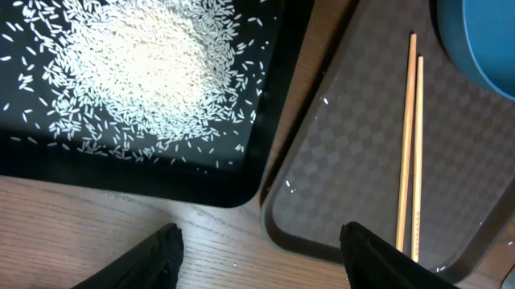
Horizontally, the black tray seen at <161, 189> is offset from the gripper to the left.
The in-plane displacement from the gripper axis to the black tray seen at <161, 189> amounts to 3.0 inches left and 2.0 inches down.
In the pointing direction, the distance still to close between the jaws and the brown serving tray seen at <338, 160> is 6.1 inches.
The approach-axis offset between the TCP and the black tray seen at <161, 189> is 3.9 inches.
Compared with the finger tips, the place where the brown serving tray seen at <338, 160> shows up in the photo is higher.
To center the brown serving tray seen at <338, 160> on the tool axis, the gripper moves 3.1 inches right and 2.2 inches down.
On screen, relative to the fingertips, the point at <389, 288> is lower.
